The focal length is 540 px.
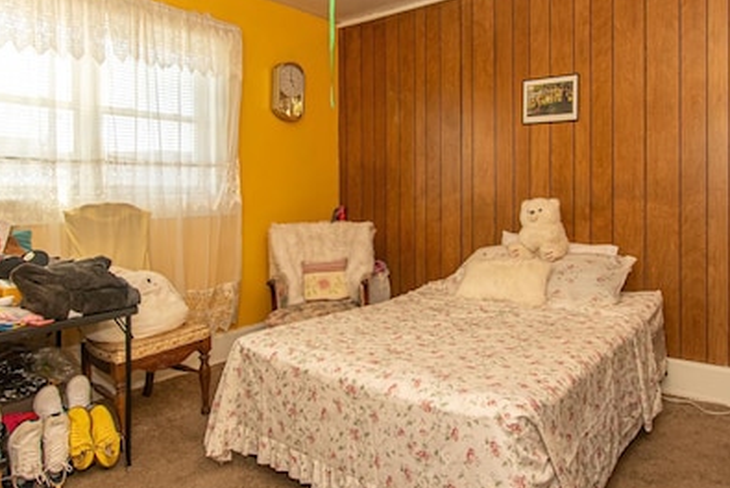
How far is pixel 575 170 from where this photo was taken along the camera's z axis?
3370 mm

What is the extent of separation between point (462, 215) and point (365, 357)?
210cm

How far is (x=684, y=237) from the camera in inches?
118

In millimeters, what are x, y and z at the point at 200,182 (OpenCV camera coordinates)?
(-1079, -417, 3620)

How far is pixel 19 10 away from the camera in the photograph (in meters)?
2.72

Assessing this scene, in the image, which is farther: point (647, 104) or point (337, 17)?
point (337, 17)

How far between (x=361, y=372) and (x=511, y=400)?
548 millimetres

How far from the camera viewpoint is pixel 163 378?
138 inches

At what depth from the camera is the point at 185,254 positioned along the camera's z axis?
11.7ft

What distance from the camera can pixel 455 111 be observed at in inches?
153

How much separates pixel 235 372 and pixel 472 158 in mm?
2292

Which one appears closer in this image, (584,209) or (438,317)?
(438,317)

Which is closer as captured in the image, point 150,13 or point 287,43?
point 150,13

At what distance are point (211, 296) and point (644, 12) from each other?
3.22m

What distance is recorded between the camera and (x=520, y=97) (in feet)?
11.7

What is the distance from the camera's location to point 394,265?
4373 millimetres

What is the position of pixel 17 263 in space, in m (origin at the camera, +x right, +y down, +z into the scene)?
(-1.49, 0.08, 2.43)

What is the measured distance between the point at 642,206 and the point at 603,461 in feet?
5.46

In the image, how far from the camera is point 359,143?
14.8 feet

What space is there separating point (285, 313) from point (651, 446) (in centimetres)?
208

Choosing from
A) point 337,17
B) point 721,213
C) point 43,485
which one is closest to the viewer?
point 43,485

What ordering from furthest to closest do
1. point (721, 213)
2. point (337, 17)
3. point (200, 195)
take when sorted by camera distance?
1. point (337, 17)
2. point (200, 195)
3. point (721, 213)

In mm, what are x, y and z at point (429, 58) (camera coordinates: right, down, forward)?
(496, -1413, 4000)
